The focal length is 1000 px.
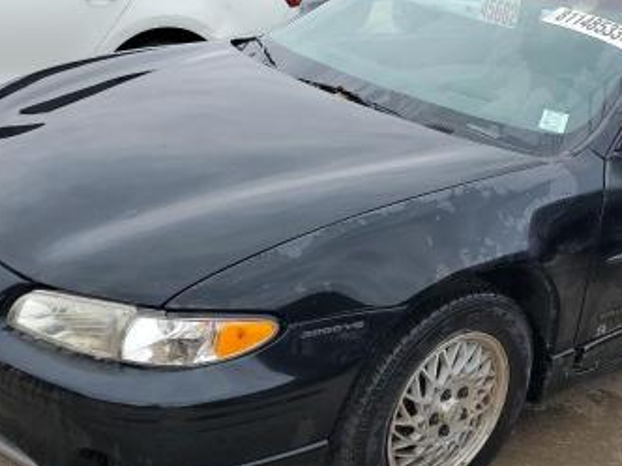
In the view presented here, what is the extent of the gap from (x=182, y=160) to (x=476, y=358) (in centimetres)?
99

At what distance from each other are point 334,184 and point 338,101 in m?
0.66

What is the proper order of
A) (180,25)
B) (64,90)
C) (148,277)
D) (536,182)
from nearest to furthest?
1. (148,277)
2. (536,182)
3. (64,90)
4. (180,25)

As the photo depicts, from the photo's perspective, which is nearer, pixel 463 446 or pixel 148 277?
pixel 148 277

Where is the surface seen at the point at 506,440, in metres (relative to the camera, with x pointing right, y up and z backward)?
(0.61, -0.65, -3.09)

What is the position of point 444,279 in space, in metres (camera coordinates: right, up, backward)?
(0.34, -0.12, -2.53)

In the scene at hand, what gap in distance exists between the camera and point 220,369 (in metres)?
2.27

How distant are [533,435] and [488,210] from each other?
1048 millimetres

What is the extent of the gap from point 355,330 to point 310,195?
15.0 inches

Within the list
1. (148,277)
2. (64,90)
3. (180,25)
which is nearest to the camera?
(148,277)

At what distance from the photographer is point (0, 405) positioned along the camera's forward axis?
240 centimetres

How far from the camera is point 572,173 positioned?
2.87 m

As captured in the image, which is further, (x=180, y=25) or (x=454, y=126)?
(x=180, y=25)

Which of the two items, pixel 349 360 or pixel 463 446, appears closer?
pixel 349 360

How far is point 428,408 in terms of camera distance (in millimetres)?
2709

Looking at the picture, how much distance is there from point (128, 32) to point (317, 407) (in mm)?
3279

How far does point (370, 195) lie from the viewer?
8.45ft

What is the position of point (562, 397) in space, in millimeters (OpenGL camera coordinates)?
(920, -602, -3606)

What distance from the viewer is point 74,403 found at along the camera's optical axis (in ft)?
7.44

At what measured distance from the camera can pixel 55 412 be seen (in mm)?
2299

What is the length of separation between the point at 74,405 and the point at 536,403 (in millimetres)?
1501

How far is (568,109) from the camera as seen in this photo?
305 centimetres

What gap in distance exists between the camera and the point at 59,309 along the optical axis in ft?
7.68
